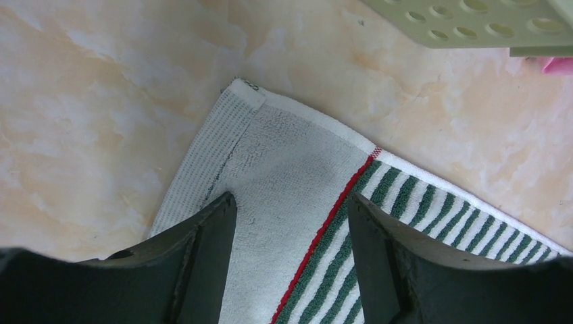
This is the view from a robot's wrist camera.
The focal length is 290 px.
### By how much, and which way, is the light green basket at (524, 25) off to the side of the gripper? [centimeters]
7.3 centimetres to the right.

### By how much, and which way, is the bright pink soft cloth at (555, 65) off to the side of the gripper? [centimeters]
15.3 centimetres to the right.

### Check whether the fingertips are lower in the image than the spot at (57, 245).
No.

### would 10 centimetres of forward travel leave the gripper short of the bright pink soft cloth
No.

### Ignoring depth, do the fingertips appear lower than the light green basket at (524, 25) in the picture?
Yes.

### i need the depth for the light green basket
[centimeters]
9.0 centimetres.

